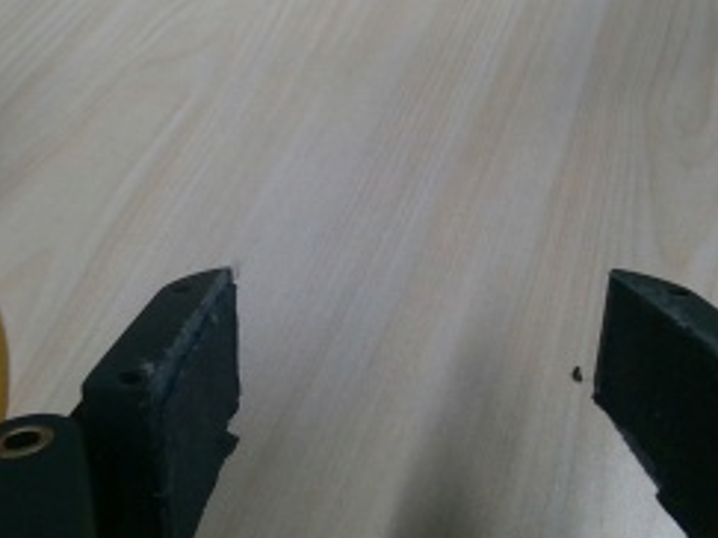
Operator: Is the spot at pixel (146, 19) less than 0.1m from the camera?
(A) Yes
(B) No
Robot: B
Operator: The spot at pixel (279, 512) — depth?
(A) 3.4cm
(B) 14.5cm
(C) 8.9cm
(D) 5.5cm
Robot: B
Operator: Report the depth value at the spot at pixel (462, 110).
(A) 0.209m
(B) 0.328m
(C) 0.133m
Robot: A
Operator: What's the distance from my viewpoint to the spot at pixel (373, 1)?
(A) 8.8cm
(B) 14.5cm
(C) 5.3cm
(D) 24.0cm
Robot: D
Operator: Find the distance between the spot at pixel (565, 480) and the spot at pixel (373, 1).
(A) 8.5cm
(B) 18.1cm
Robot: B
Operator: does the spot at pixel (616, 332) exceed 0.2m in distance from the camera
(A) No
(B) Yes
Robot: A
